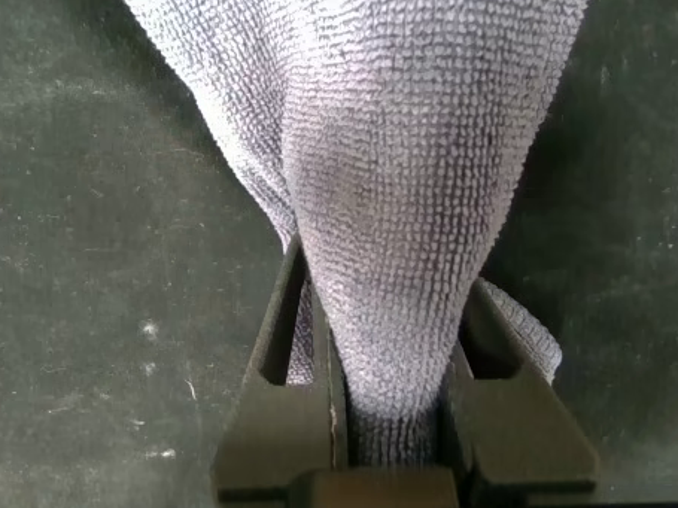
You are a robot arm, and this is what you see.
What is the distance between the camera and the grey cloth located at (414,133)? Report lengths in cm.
6.7 centimetres.
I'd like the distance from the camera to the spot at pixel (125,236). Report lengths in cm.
10.3 centimetres.
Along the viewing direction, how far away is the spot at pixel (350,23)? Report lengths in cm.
6.5 centimetres.
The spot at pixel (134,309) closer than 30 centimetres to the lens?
Yes.
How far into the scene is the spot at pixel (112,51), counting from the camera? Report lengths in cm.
8.5 centimetres.
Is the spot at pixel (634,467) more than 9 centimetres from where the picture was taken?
Yes.
